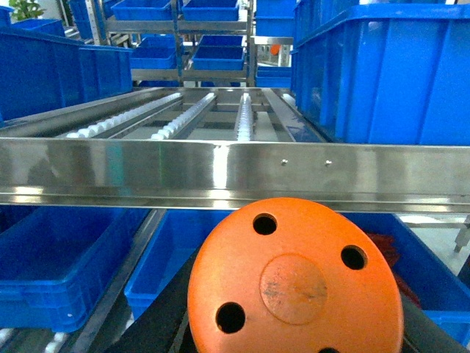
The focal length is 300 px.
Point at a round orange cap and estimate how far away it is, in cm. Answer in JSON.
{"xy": [294, 282], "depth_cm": 6.5}
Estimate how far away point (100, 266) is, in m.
0.855
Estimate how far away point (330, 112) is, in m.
0.471
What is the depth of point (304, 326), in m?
0.062
